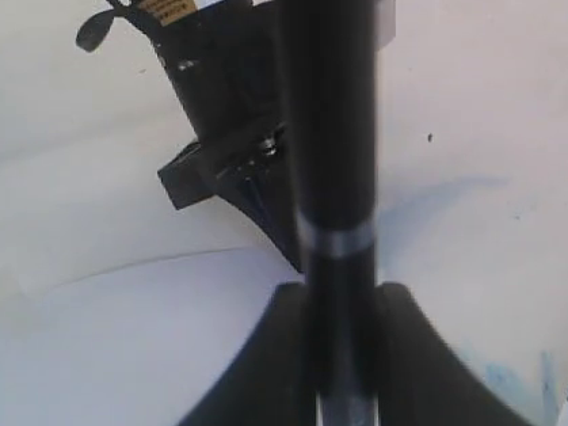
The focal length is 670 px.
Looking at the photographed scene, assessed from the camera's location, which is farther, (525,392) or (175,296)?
(175,296)

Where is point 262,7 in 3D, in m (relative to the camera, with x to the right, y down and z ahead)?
(-0.011, -0.101, 0.322)

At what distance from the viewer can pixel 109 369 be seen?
371mm

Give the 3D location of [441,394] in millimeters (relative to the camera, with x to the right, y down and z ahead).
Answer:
(19, 22, 82)

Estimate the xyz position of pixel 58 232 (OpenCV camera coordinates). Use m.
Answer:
(-0.137, 0.011, 0.425)

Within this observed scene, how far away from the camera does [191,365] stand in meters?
0.366

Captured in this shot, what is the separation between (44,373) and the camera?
1.231 ft

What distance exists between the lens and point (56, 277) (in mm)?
407

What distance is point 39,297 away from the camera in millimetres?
401

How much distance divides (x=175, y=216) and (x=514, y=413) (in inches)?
13.95

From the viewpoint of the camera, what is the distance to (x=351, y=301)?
0.307 feet

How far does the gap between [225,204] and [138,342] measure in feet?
0.314

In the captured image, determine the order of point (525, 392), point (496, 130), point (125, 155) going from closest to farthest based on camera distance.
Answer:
point (525, 392) → point (496, 130) → point (125, 155)

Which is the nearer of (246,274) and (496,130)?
(246,274)

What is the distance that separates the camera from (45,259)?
415 millimetres

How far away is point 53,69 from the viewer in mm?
507

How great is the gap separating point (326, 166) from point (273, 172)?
0.265 m

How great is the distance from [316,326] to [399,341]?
13mm

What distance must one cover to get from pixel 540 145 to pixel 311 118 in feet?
1.237

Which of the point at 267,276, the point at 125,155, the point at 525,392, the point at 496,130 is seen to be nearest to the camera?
the point at 525,392

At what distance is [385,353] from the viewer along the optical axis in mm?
96

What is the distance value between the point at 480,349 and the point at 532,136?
0.148m

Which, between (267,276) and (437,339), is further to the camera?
(267,276)
